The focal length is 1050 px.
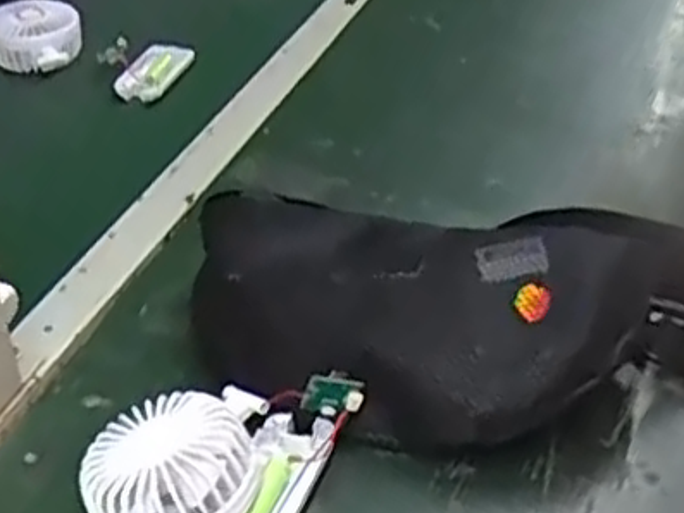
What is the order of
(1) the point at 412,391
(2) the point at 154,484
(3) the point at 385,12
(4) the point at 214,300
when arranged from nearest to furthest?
1. (2) the point at 154,484
2. (1) the point at 412,391
3. (4) the point at 214,300
4. (3) the point at 385,12

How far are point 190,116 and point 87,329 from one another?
56.0 cm

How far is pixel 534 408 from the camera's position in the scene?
0.548 meters

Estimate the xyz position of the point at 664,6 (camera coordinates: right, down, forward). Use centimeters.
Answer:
(34.2, -26.6, 113.0)

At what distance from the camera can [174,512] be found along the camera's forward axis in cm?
50.1

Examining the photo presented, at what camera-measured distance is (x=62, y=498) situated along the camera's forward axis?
0.557 metres

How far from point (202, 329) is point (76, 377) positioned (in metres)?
0.090

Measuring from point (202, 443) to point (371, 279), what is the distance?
5.90 inches

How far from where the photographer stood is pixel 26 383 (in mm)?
624

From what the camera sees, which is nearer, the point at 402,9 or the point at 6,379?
the point at 6,379

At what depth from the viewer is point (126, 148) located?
1.039m

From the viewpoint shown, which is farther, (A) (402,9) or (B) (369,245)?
(A) (402,9)

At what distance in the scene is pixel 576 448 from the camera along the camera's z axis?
57.5 centimetres

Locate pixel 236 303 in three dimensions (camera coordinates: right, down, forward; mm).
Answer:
(-62, 28, 621)

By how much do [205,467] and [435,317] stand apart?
0.153 metres

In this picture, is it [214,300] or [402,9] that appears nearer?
[214,300]

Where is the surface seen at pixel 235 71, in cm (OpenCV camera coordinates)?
(-12.3, -21.3, 121.9)

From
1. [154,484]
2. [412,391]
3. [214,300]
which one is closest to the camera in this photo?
[154,484]

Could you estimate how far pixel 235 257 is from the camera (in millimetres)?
644

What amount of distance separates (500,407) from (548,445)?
0.044 metres

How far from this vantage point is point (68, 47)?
98.8cm

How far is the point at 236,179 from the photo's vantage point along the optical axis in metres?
0.826

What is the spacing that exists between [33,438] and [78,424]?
0.086ft
